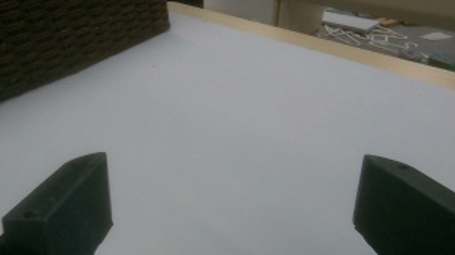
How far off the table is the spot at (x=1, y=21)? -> 3.3 inches
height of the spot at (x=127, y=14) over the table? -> 1.8 inches
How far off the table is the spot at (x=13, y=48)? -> 2.1 inches
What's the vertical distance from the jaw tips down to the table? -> 4.6 inches
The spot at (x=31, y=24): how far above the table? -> 2.8 inches
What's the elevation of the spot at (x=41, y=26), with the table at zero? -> 2.6 inches
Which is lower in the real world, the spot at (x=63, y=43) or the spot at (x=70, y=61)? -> the spot at (x=70, y=61)
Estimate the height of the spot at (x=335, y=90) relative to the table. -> 0.0 inches
